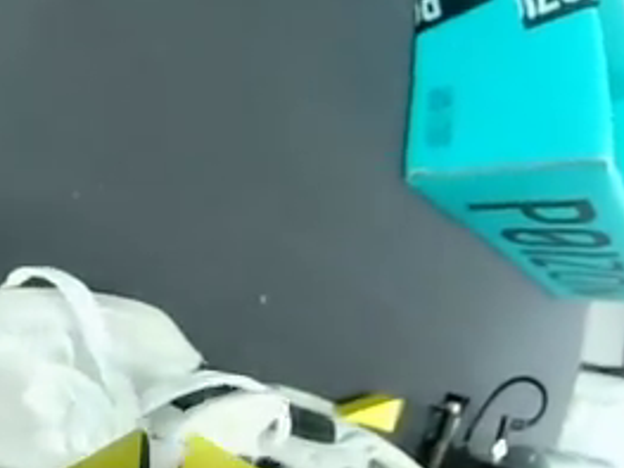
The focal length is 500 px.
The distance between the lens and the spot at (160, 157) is 23.3 centimeters.
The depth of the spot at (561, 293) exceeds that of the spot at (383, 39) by 22.3 centimeters.
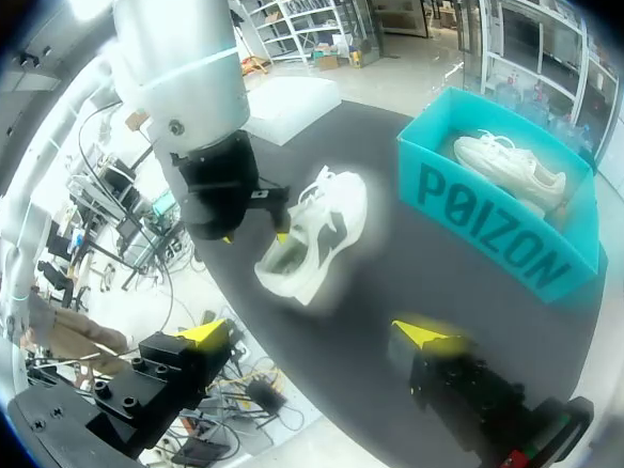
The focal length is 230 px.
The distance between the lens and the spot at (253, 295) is 44.1 centimeters.
